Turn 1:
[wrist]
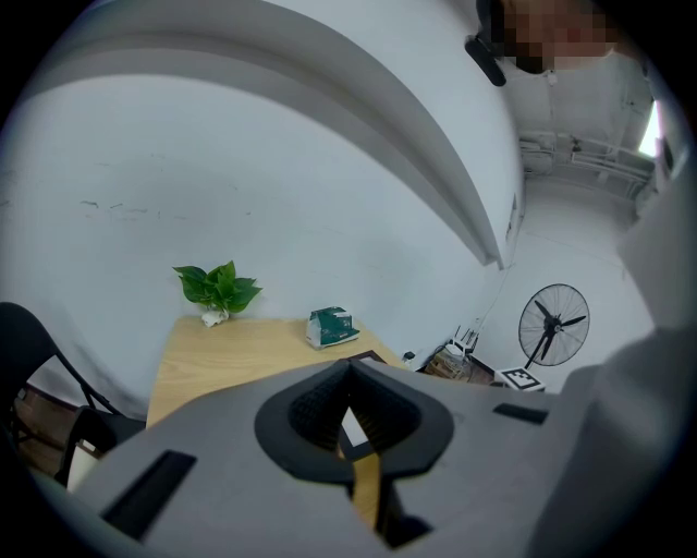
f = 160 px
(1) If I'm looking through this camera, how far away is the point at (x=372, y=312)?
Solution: 0.757 m
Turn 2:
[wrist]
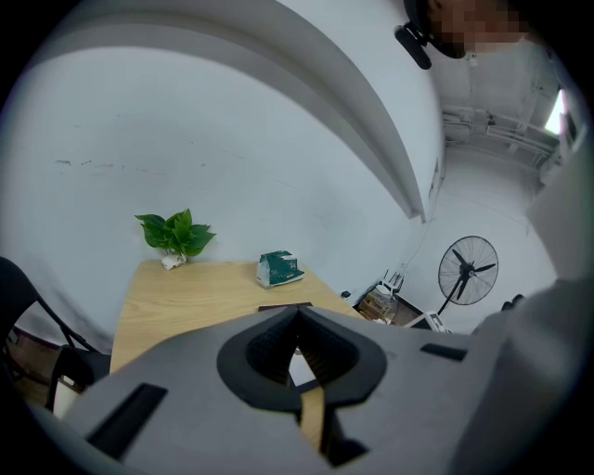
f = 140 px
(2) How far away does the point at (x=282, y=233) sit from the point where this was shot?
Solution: 0.564 m
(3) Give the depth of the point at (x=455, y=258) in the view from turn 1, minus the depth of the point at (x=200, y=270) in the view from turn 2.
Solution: 0.708 m
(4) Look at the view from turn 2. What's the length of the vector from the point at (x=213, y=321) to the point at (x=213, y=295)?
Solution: 0.081 m
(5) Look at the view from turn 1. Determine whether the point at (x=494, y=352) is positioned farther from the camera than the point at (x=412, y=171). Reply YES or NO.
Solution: YES
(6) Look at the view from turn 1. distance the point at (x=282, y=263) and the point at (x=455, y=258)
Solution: 1.163 m
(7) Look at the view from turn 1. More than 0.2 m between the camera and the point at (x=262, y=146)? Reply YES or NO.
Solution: YES
